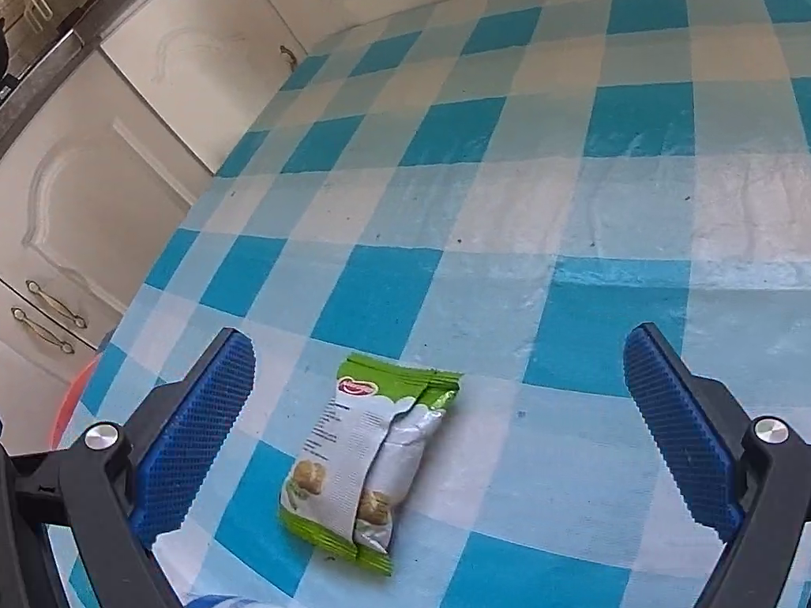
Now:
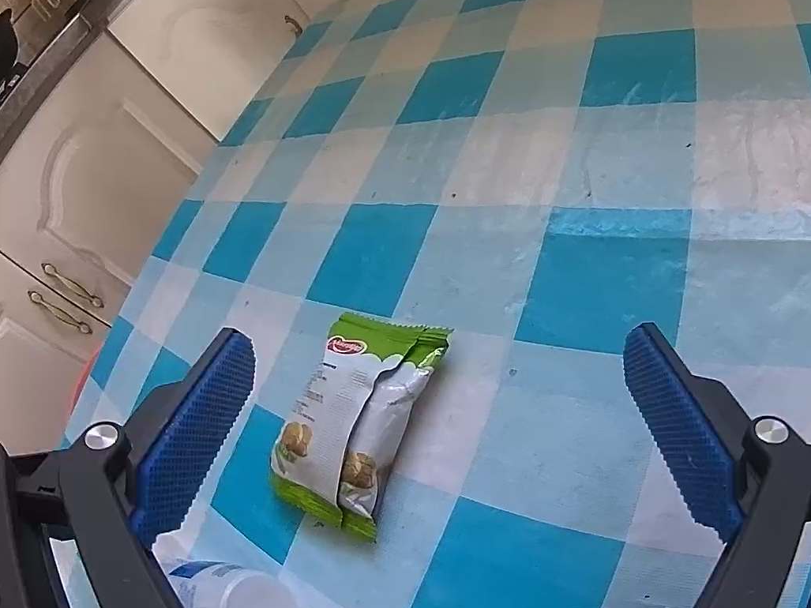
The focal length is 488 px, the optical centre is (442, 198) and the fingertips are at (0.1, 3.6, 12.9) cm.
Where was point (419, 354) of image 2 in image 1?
[431, 396]
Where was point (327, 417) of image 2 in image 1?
[341, 456]
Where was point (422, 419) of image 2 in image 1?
[435, 458]
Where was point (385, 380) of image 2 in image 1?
[399, 421]
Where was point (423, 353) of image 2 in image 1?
[435, 396]
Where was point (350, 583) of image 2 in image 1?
out of view
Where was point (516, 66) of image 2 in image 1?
[519, 112]
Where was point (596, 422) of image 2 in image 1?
[604, 459]
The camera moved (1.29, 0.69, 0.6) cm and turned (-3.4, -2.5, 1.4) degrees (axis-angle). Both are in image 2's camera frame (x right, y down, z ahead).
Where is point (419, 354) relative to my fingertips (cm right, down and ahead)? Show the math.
Same point in image 1: (431, 396)
Lens distortion: small
With the camera's turn undone = (431, 396) rotated by (3.4, 2.5, -1.4) degrees = (457, 363)
Disparity in x = 457 - 419 = 38 px
Pixels from centre = 457 - 442 = 15 px
Depth = (focal length × move right - pixels from centre × move ahead) / disparity = (488 × 1.29 - 15 × 0.6) / 38 = (629.52 - 9) / 38 = 620.52 / 38 = 16.3 cm
Right of the camera ≈ -0.8 cm
Down from the camera ≈ 5.4 cm
Offset = (right, down, depth) - fingertips = (-0.8, 5.4, 16.3) - (0.1, 3.6, 12.9) = (-0.9, 1.8, 3.4) cm
Between the fingers? no
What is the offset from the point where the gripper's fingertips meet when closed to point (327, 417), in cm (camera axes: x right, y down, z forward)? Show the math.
Same point in image 1: (341, 456)
Lens distortion: large, but it has little effect on this depth
With the camera's turn undone = (341, 456) rotated by (3.4, 2.5, -1.4) degrees = (371, 420)
Disparity in x = 371 - 327 = 44 px
Pixels from centre = 371 - 442 = -71 px
Depth = (focal length × move right - pixels from centre × move ahead) / disparity = (488 × 1.29 - (-71) × 0.6) / 44 = (629.52 - (-42.6)) / 44 = 672.12 / 44 = 15.3 cm
Right of the camera ≈ -4.0 cm
Down from the camera ≈ 7.6 cm
Offset = (right, down, depth) - fingertips = (-4.0, 7.6, 15.3) - (0.1, 3.6, 12.9) = (-4.1, 4.0, 2.4) cm
Between the fingers? no
